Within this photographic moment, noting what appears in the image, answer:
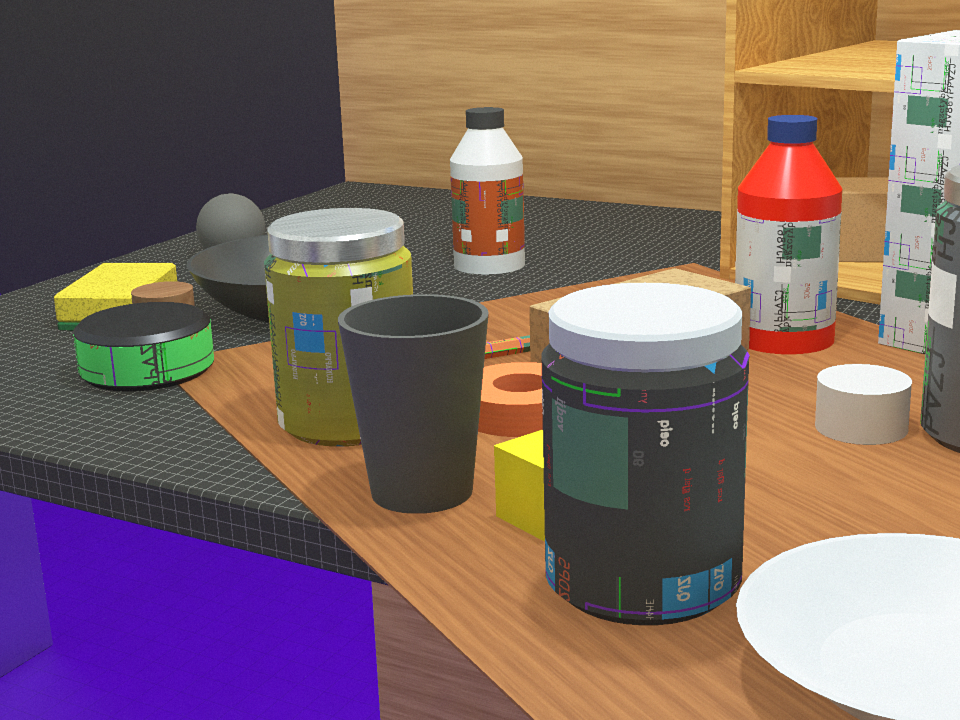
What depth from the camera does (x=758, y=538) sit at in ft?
2.04

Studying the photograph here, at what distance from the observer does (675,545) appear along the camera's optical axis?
1.756ft

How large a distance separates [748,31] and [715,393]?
0.55 metres

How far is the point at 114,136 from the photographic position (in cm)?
367.3

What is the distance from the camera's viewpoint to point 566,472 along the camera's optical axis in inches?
21.37

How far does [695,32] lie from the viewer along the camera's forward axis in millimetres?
1244

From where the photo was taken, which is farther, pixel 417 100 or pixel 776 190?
pixel 417 100

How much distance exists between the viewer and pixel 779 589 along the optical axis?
21.25 inches

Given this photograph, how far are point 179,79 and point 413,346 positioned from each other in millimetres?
3212

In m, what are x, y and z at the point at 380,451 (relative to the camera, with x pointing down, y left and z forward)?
(0.044, 0.047, 0.652)

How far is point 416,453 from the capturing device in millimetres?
646

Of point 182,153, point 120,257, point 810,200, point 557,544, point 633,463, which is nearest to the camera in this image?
point 633,463

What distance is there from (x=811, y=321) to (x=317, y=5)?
299.8 cm

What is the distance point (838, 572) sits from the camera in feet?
1.83

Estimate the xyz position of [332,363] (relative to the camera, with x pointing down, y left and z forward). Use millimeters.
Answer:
(2, 78, 724)

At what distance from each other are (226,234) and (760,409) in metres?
0.51

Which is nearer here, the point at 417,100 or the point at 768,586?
the point at 768,586
